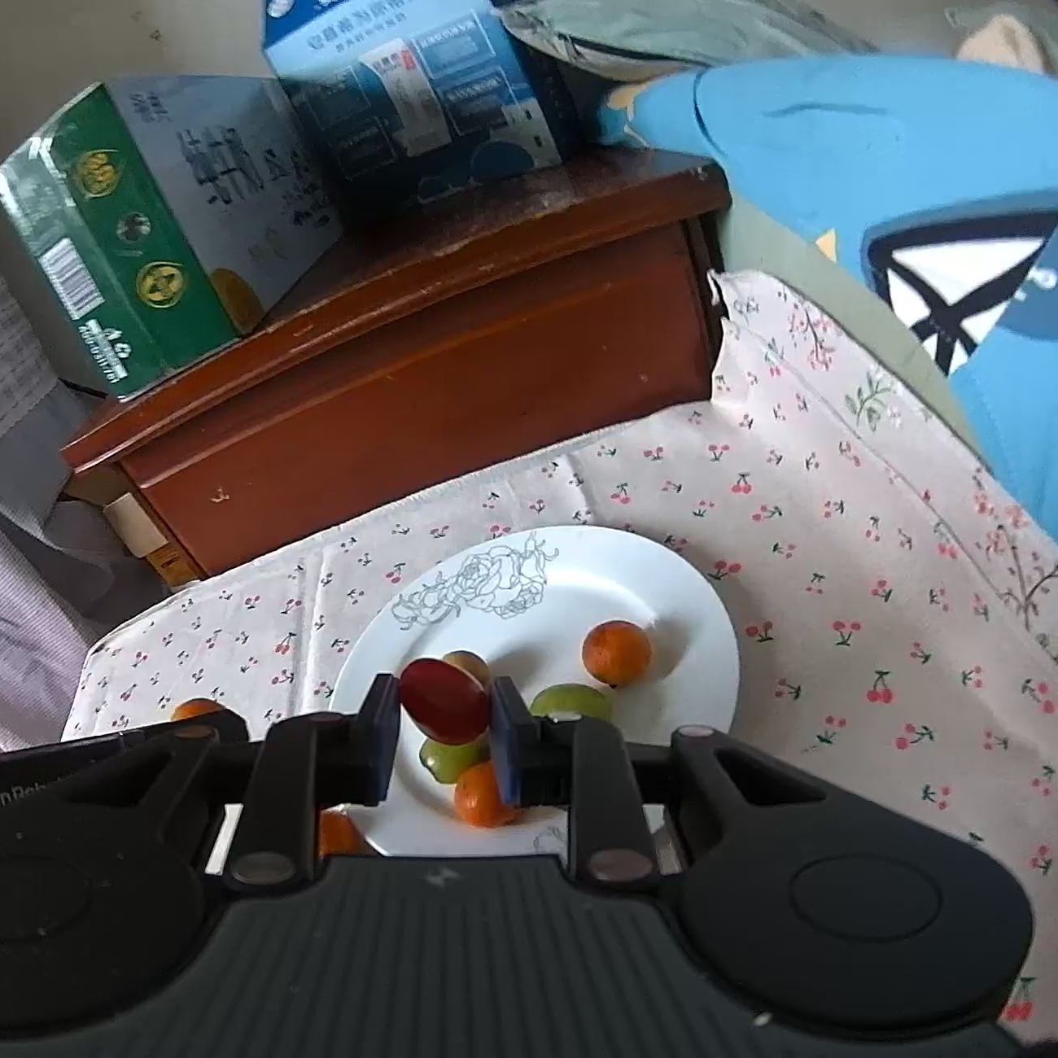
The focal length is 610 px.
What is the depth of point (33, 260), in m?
0.301
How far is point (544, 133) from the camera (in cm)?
42.6
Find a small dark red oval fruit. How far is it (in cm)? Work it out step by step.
Location: (446, 703)
Opposite edges: (408, 665), (479, 736)
Size in the image = √((479 - 408)² + (736 - 665)²) = 100 px
True size ≈ 2.4 cm
Depth = focal length · true size / size in the image = 610 · 2.4 / 100 = 14.6 cm
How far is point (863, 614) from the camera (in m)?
0.233
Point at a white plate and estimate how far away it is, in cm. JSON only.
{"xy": [518, 601], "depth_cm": 32.9}
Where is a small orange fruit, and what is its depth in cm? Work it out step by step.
Location: (618, 648)
Opposite edges: (586, 667), (647, 637)
Size in the image = √((647 - 586)² + (667 - 637)²) = 68 px
True size ≈ 3.0 cm
Depth = focal length · true size / size in the image = 610 · 3.0 / 68 = 26.9 cm
